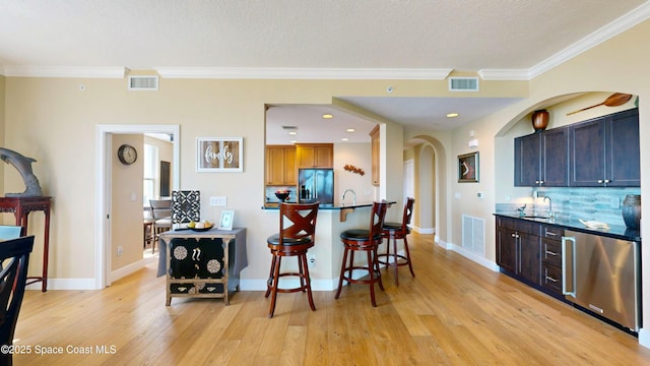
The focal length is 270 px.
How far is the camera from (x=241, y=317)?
2602 millimetres

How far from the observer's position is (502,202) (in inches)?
158

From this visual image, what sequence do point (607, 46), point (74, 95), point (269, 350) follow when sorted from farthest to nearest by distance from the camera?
point (74, 95)
point (607, 46)
point (269, 350)

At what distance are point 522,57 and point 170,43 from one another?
3.73m

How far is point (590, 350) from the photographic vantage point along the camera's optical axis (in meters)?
2.10

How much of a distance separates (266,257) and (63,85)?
3190mm

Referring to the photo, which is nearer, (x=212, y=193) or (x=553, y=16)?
(x=553, y=16)

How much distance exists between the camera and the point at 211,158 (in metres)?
3.29

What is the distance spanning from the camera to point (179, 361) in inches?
76.8

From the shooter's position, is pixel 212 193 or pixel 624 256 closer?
pixel 624 256

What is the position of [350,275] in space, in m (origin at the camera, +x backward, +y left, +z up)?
(-3.19, -0.30, -1.07)

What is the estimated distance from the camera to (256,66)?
10.6 feet

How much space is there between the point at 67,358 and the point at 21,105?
3076 millimetres

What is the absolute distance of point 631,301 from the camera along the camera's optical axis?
7.39 ft

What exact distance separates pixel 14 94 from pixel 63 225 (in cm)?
166

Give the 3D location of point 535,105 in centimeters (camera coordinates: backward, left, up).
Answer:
(-336, -258, 95)

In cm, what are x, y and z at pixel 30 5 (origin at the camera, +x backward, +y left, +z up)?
(-216, 232, 140)

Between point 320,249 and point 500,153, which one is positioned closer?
point 320,249

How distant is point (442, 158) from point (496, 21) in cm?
374

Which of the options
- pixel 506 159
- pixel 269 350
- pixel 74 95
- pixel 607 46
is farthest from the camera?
pixel 506 159

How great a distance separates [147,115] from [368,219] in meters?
3.12

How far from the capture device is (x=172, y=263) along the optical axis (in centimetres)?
285

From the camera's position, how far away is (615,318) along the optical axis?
2359 mm
